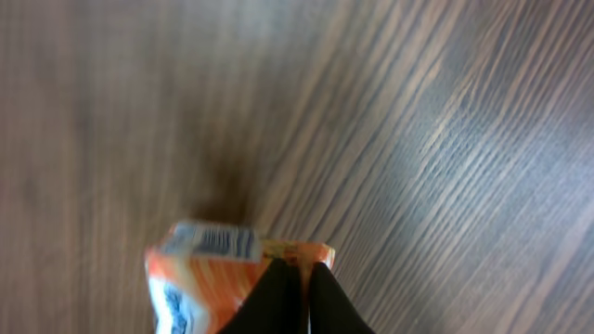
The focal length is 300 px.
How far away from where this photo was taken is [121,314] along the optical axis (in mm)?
191

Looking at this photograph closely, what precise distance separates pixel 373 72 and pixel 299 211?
80mm

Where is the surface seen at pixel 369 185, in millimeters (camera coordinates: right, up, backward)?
(38, -9, -159)

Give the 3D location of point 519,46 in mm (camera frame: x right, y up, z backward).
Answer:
(101, 55, -136)

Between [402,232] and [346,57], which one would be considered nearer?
[346,57]

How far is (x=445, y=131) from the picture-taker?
14.9 cm

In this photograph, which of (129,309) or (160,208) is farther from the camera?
(129,309)

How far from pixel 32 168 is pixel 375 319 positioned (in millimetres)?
215

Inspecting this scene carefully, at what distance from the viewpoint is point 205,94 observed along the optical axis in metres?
0.145

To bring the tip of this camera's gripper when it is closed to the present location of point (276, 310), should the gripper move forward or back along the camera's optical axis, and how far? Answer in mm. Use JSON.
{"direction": "back", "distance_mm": 32}

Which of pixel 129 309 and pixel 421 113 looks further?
pixel 129 309

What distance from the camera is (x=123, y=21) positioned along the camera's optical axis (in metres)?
0.135

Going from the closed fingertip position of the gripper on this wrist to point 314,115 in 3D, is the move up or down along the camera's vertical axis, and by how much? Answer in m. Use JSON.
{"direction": "up", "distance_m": 0.059}

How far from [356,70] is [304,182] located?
6.1 centimetres

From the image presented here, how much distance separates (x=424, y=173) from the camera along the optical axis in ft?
0.513

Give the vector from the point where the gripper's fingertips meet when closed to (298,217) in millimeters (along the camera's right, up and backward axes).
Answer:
(1, 7, -70)

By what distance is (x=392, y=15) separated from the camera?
13.3 centimetres

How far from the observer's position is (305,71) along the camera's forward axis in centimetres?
14.1

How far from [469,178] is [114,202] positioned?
191 mm

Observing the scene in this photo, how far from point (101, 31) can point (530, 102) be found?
0.205 m

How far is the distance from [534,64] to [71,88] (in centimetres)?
22.0

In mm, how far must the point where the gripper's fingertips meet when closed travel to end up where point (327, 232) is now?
75

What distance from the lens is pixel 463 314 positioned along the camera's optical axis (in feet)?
0.609

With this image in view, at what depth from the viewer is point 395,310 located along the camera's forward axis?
0.186 meters

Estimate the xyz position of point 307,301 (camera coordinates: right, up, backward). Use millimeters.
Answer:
(3, -37, -83)
